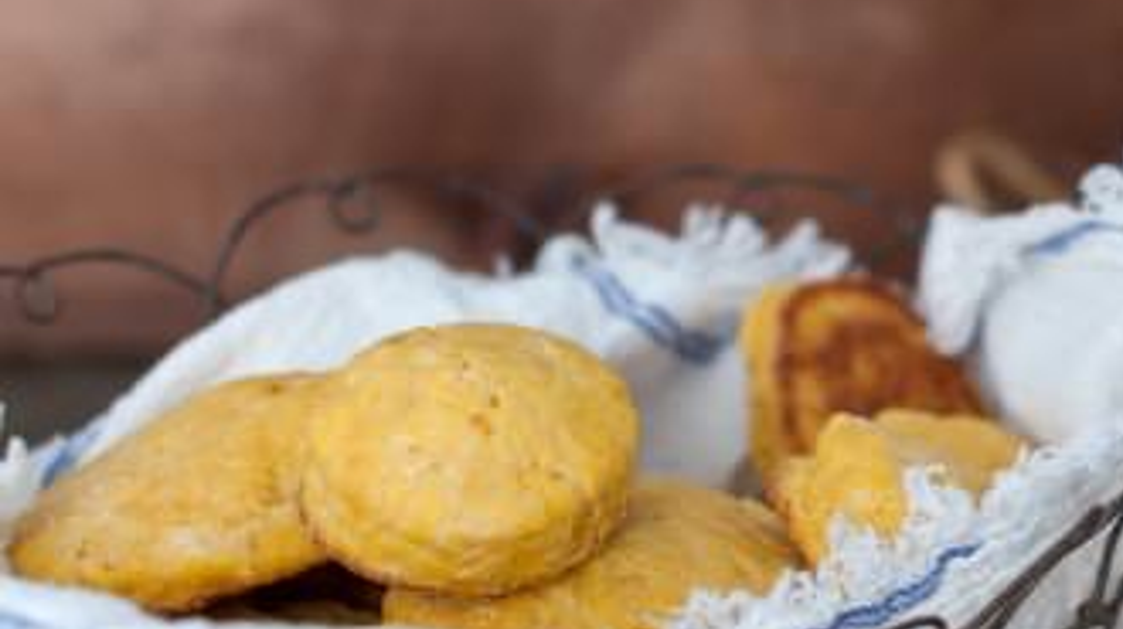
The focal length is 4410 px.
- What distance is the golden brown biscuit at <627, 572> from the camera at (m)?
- 0.733 m
